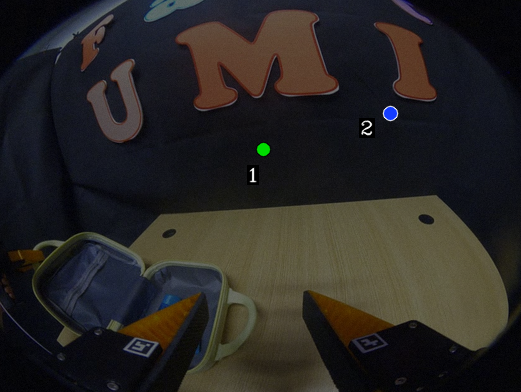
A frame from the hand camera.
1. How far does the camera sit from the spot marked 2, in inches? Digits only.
15.9
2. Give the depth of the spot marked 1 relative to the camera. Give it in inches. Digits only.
20.9
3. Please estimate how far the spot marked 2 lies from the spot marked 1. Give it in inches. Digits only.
14.5
